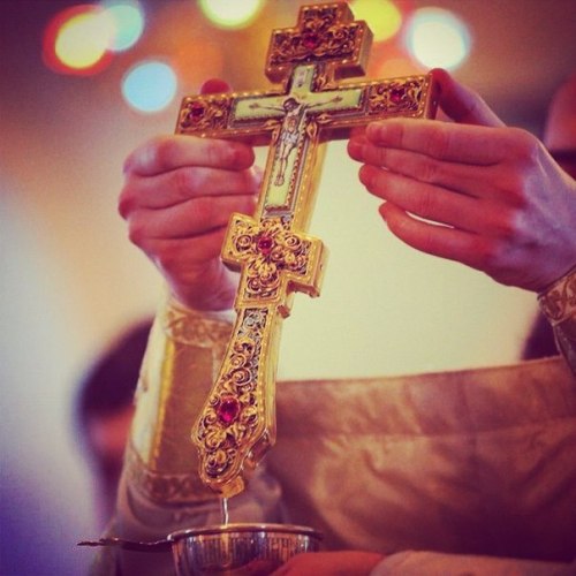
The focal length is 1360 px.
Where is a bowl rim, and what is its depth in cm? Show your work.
Position in the image: (244, 530)
Endpoints: (167, 536), (320, 532)
Size in pixels = sqrt((320 - 167)^2 + (536 - 532)^2) = 153 px
Physical size: about 10.0 cm
Depth = focal length * physical size / size in pixels = 1360 * 10.0 / 153 = 88.9 cm
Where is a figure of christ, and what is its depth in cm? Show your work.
Position in the image: (290, 128)
Endpoints: (274, 184), (301, 101)
Size in pixels = sqrt((301 - 274)^2 + (184 - 101)^2) = 87 px
Physical size: about 6.6 cm
Depth = focal length * physical size / size in pixels = 1360 * 6.6 / 87 = 103.2 cm
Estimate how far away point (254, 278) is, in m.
0.963
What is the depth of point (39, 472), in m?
1.336
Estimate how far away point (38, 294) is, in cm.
143.3
